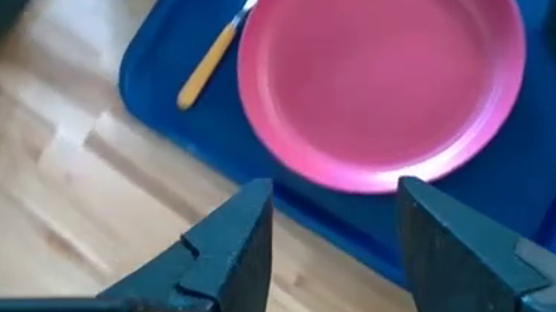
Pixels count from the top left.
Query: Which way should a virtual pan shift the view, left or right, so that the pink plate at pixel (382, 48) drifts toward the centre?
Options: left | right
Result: right
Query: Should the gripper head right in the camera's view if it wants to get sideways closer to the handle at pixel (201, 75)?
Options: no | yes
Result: no
